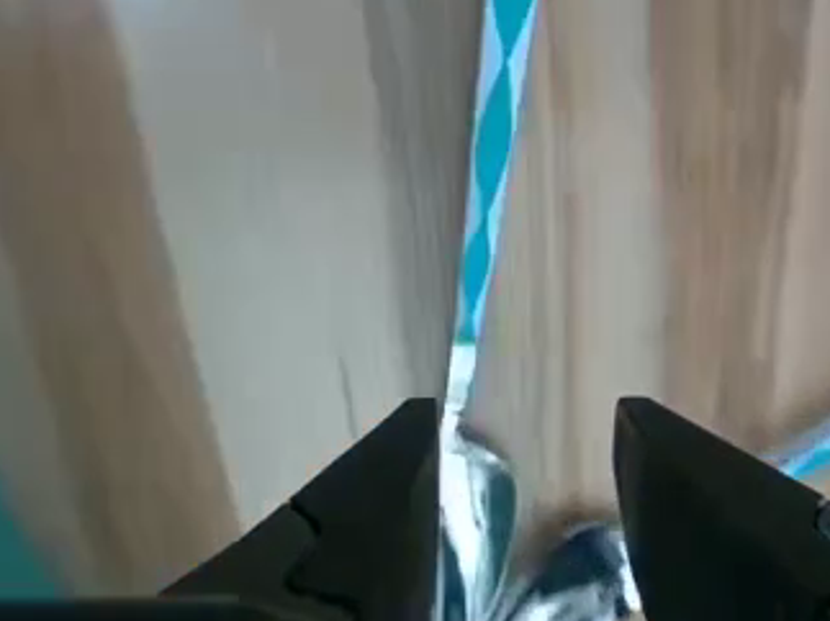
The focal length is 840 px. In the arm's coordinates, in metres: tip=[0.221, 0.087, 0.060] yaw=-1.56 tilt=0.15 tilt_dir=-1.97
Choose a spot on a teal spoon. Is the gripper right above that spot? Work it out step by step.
Teal spoon: pixel (492, 232)
Where the gripper would land: (457, 258)
Error right in the image ≈ 0.007 m
Error up in the image ≈ 0.006 m
Image right, in the arm's axes = (cos(yaw), sin(yaw)) = (cos(-1.56), sin(-1.56)) = (0.011, -1.000)
Image up, in the arm's axes = (-sin(yaw), cos(yaw)) = (1.000, 0.011)
Move = error right × image right + error up × image up = 0.007 × (0.011, -1.000) + 0.006 × (1.000, 0.011) = (0.006, -0.007) m
New position = tip + move = (0.221, 0.087) + (0.006, -0.007) = (0.227, 0.080) m
Length of the move = √(0.006² + (-0.007)²) = 0.009 m
Lined up (within 0.02 m)? 0.009 < 0.02, so yes
